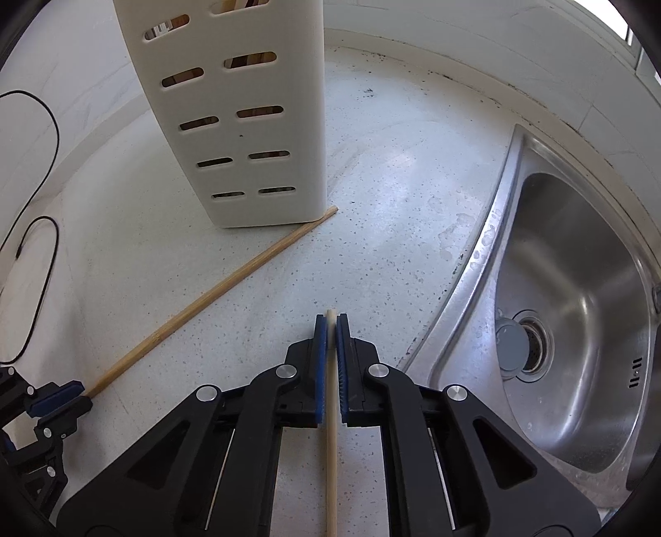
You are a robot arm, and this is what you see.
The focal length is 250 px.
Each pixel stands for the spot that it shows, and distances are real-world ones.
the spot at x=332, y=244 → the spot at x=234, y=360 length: 3.5 inches
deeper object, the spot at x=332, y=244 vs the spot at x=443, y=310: the spot at x=332, y=244
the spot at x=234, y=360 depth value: 4.8 inches
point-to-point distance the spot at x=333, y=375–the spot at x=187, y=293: 3.9 inches
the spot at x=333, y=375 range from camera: 4.6 inches
